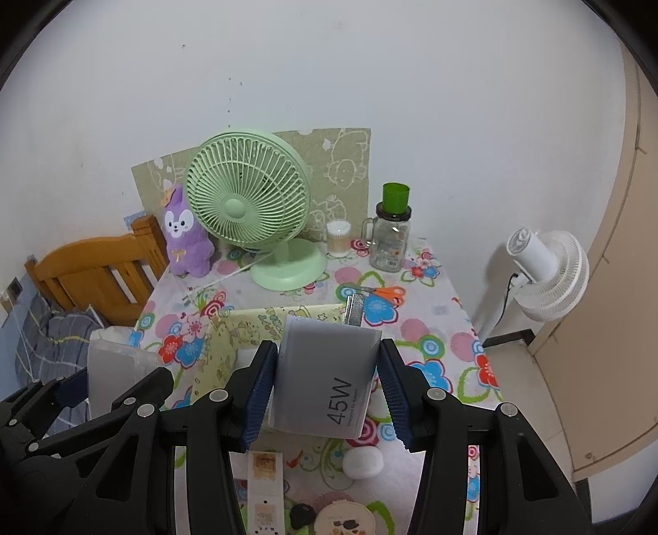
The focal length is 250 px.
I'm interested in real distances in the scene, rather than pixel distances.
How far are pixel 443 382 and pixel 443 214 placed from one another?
1.492 feet

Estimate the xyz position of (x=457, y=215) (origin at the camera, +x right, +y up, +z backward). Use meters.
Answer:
(0.362, 0.184, -0.622)

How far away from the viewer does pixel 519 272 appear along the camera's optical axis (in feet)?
1.89

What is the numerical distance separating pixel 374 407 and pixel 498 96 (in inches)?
28.64

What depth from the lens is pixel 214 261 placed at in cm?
61.0

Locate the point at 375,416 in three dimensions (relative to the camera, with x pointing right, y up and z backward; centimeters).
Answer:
(6.8, -19.1, -32.0)

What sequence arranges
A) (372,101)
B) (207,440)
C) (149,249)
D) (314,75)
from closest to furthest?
1. (207,440)
2. (314,75)
3. (372,101)
4. (149,249)

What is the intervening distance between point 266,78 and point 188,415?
559 millimetres

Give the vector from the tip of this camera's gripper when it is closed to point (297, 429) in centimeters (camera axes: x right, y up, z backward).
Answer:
(-1.5, -3.3, 2.4)

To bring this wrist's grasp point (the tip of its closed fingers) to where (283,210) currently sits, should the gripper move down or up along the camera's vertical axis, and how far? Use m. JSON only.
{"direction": "up", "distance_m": 0.140}

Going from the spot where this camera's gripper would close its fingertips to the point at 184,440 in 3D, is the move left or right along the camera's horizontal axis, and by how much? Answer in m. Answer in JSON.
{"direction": "left", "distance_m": 0.048}

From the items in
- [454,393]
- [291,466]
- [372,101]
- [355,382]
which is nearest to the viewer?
[355,382]

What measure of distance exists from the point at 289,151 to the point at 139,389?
0.32 m

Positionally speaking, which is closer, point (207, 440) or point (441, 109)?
point (207, 440)

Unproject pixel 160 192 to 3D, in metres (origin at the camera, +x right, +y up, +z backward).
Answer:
(-0.429, 0.230, -0.518)

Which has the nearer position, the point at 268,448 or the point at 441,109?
the point at 268,448

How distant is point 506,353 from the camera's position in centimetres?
111.8

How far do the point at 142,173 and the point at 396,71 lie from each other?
641mm

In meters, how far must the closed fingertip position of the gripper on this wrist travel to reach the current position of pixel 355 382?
0.03

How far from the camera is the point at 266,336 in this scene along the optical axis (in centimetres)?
37.7

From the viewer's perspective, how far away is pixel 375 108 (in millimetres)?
439

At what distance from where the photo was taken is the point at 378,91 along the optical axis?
41.3cm

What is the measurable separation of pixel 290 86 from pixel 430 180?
0.39 meters

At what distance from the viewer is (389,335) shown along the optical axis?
1.392ft

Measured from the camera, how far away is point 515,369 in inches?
40.93

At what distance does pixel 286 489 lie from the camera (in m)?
0.24
